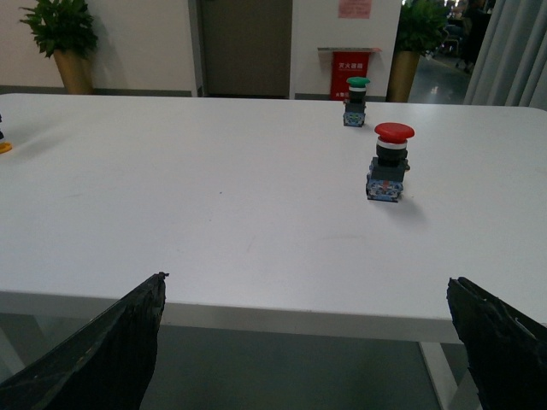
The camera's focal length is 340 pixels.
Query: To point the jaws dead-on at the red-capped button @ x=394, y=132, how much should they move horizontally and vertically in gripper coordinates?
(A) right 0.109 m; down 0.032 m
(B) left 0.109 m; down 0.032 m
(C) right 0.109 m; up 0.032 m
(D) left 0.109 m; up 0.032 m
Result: (A)
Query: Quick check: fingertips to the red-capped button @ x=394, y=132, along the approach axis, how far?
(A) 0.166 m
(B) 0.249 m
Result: (B)
